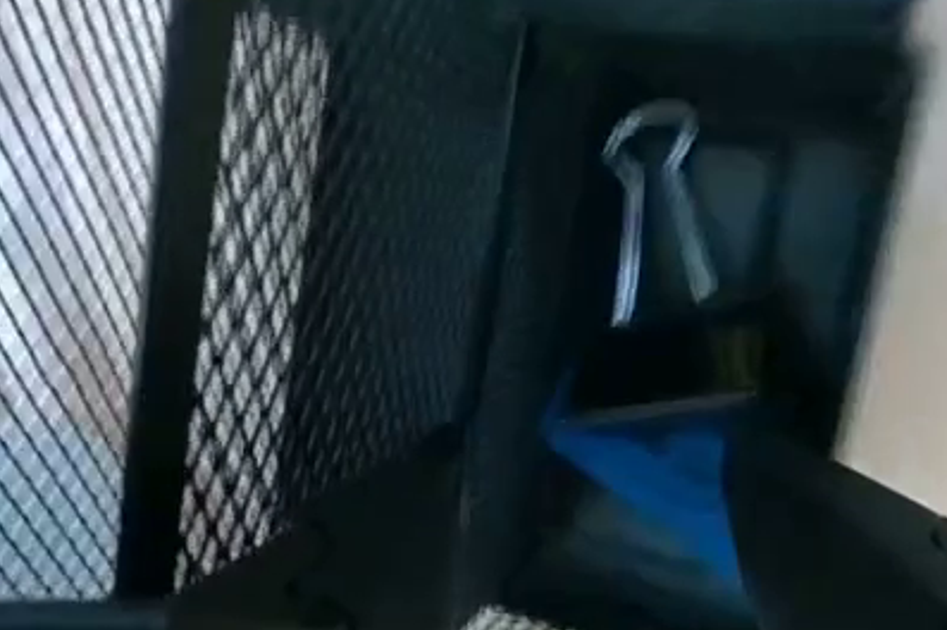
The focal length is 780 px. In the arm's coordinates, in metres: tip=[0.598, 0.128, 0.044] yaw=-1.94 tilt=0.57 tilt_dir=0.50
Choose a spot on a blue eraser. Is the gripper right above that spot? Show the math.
Blue eraser: pixel (652, 468)
Going straight down, the gripper lands at: (649, 440)
Gap right in the picture ≈ 0.001 m
Gap up in the picture ≈ -0.005 m
Picture right, in the arm's axes = (cos(yaw), sin(yaw)) = (cos(-1.94), sin(-1.94)) = (-0.361, -0.933)
Picture up, in the arm's axes = (-sin(yaw), cos(yaw)) = (0.933, -0.361)
Move = gap right × picture right + gap up × picture up = 0.001 × (-0.361, -0.933) + (-0.005) × (0.933, -0.361) = (-0.005, 0.001) m
Goal = tip + move = (0.598, 0.128) + (-0.005, 0.001) = (0.593, 0.129) m
Distance to move = √((-0.005)² + 0.001²) = 0.005 m
Lined up (within 0.02 m)? 0.005 < 0.02, so yes
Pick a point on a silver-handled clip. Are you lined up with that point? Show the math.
Silver-handled clip: pixel (652, 211)
Going straight down, the gripper lands at: (649, 440)
Gap right in the picture ≈ -0.001 m
Gap up in the picture ≈ 0.039 m
Picture right, in the arm's axes = (cos(yaw), sin(yaw)) = (cos(-1.94), sin(-1.94)) = (-0.361, -0.933)
Picture up, in the arm's axes = (-sin(yaw), cos(yaw)) = (0.933, -0.361)
Move = gap right × picture right + gap up × picture up = -0.001 × (-0.361, -0.933) + 0.039 × (0.933, -0.361) = (0.037, -0.013) m
Goal = tip + move = (0.598, 0.128) + (0.037, -0.013) = (0.635, 0.115) m
Distance to move = √(0.037² + (-0.013)²) = 0.039 m
Lined up (within 0.02 m)? 0.039 ≥ 0.02, so no
